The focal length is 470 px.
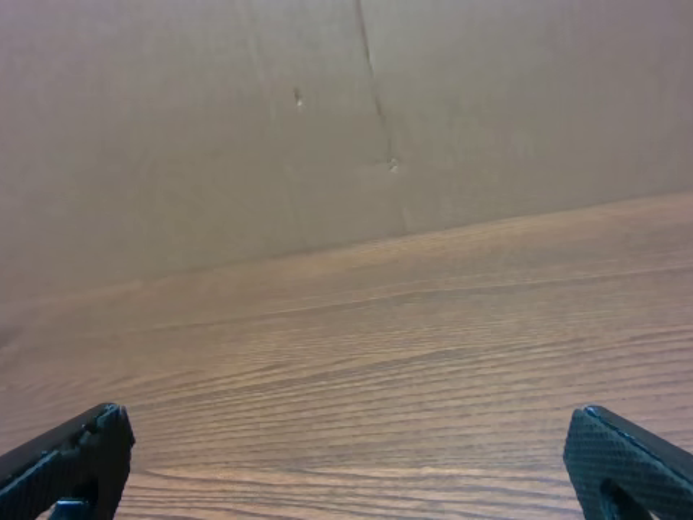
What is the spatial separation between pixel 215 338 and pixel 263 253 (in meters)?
0.206

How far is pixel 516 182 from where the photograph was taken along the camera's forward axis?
58.4 centimetres

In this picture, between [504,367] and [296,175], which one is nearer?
[504,367]

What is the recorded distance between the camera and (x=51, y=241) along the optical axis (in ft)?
2.588

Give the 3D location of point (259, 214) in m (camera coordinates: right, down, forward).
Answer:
(-0.127, -0.066, 0.682)

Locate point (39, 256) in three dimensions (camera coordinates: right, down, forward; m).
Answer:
(-0.532, -0.006, 0.808)

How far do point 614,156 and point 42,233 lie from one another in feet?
2.834

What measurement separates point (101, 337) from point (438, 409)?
18.76 inches

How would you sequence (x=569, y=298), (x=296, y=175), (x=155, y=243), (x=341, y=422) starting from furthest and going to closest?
(x=155, y=243) → (x=296, y=175) → (x=569, y=298) → (x=341, y=422)

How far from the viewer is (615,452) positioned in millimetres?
78

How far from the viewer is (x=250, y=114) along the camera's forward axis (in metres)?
0.617

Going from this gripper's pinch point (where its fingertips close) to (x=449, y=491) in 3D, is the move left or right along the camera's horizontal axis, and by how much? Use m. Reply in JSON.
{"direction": "right", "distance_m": 0.063}

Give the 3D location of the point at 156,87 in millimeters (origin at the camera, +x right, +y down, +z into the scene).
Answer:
(-255, -231, 625)

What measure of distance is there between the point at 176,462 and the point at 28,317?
1.825ft

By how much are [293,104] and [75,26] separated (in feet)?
1.010

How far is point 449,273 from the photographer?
1.711 feet

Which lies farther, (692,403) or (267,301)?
(267,301)

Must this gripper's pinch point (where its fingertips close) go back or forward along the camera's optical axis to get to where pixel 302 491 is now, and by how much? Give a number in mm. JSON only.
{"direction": "forward", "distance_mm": 218}

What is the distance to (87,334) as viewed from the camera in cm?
64.1

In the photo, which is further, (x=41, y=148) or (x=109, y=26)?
(x=41, y=148)

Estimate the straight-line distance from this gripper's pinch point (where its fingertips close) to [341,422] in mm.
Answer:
281

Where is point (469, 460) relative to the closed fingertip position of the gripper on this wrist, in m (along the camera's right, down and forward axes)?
(0.079, 0.095, 0.206)

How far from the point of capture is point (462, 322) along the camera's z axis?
434mm

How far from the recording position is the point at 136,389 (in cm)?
48.3

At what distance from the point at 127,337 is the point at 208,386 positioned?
0.675 ft

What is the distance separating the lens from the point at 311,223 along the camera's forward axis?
26.41 inches

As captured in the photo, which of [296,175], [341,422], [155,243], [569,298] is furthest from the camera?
[155,243]
